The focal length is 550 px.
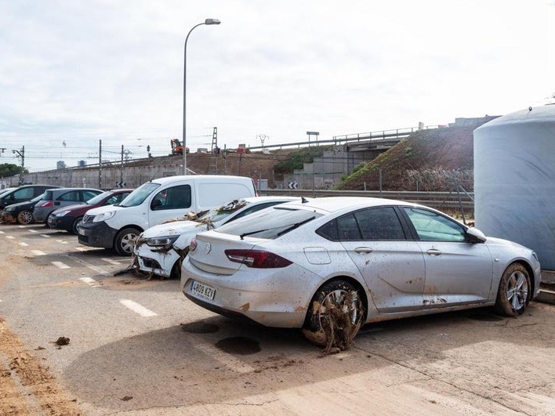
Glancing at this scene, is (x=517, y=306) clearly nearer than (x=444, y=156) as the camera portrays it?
Yes

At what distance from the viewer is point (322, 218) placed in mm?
5801

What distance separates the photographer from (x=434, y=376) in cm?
476

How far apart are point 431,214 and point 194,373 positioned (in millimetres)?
3516

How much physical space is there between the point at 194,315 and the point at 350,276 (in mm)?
2264

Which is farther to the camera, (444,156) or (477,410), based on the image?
(444,156)

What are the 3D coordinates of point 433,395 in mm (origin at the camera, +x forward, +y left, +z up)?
(4338, -1237, -1481)

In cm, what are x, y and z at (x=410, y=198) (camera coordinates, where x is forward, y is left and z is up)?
(2516, -610, 43)

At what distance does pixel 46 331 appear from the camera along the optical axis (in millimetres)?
6008

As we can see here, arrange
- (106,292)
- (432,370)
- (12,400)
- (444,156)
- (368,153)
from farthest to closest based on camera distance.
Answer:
1. (368,153)
2. (444,156)
3. (106,292)
4. (432,370)
5. (12,400)

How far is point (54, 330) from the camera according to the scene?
6075 mm

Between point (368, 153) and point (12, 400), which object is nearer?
point (12, 400)

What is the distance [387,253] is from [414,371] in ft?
4.63

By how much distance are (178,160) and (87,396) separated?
6007cm

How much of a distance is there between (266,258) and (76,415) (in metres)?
2.17

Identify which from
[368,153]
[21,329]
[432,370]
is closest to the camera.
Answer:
[432,370]

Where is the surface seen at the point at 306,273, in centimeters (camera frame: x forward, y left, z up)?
(531, -28, -63)

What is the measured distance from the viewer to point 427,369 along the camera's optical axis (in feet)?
16.2

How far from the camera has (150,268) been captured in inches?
365

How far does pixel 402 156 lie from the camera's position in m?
48.7

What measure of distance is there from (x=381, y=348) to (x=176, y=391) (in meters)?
2.22

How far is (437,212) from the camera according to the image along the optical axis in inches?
266

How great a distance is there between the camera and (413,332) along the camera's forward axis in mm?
6158
